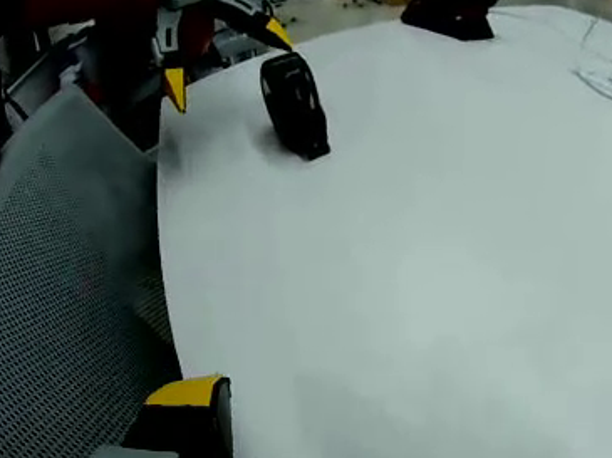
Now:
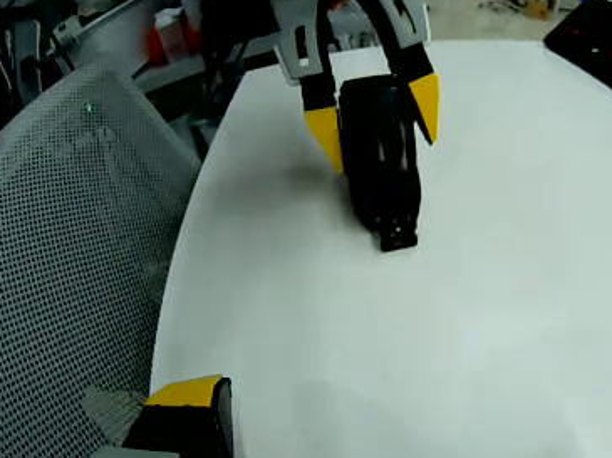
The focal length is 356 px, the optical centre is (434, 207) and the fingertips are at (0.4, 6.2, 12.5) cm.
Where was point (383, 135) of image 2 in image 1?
[297, 82]
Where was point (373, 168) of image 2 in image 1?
[293, 109]
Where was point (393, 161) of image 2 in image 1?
[305, 101]
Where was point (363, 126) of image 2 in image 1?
[283, 84]
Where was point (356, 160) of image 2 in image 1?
[285, 106]
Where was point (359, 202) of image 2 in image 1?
[285, 139]
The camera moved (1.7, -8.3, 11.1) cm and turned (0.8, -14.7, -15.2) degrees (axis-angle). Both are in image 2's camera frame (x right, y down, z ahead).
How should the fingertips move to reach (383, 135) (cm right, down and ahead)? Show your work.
Match in image 1: (297, 82)
Lens distortion: too large to triangulate
Depth ~ 20.4 cm
Right of the camera = (x - centre x) * depth / focal length = (383 - 434) * 20.4 / 356 = -2.9 cm
Down from the camera = (y - centre y) * depth / focal length = (135 - 207) * 20.4 / 356 = -4.1 cm
Offset = (right, down, depth) - fingertips = (-2.9, -4.1, 20.4) - (0.4, 6.2, 12.5) = (-3.3, -10.3, 7.9) cm
Would the fingertips close on that exact spot? no
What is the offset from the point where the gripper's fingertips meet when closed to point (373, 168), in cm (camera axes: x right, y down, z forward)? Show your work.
Match in image 1: (293, 109)
Lens distortion: too large to triangulate
Depth ~ 21.1 cm
Right of the camera = (x - centre x) * depth / focal length = (373 - 434) * 21.1 / 356 = -3.6 cm
Down from the camera = (y - centre y) * depth / focal length = (168 - 207) * 21.1 / 356 = -2.3 cm
Offset = (right, down, depth) - fingertips = (-3.6, -2.3, 21.1) - (0.4, 6.2, 12.5) = (-4.0, -8.5, 8.6) cm
Would the fingertips close on that exact spot? no
